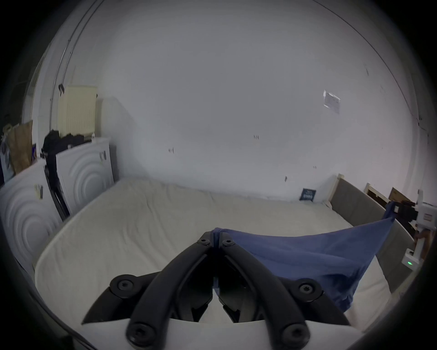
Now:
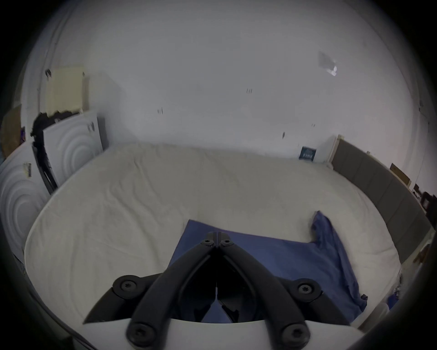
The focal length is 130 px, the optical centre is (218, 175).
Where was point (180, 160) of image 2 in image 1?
[189, 204]
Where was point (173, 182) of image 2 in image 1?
[184, 229]
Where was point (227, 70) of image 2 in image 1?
[236, 116]
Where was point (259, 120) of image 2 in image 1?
[263, 166]
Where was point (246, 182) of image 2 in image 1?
[247, 231]
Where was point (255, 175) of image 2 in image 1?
[255, 223]
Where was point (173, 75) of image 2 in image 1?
[185, 117]
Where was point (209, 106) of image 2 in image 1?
[218, 151]
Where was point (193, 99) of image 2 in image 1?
[203, 143]
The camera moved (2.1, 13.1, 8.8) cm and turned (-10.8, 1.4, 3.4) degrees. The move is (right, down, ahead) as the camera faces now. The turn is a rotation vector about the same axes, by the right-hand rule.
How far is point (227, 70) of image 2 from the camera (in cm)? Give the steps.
In image 1: (236, 116)
Lens distortion: too large to triangulate
Depth ≈ 69.7 cm
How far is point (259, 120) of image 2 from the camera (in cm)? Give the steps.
In image 1: (263, 166)
Lens distortion: too large to triangulate
Depth ≈ 88.5 cm
